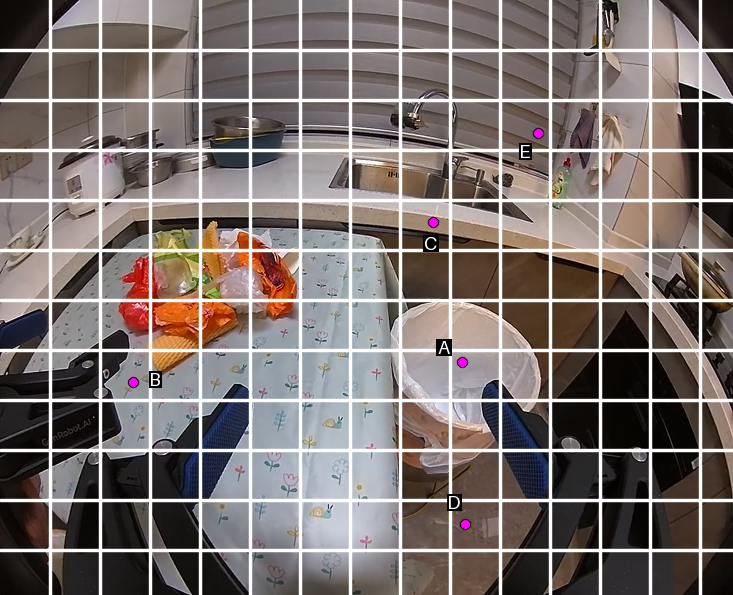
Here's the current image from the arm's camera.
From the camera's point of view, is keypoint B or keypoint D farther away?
Keypoint D, by depth.

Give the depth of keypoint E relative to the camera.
36.1 in, roughly.

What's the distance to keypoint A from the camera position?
Looks like 21.6 in.

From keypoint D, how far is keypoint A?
approx 27.4 in

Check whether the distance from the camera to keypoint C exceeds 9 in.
Yes

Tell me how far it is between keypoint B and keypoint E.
roughly 60.0 in

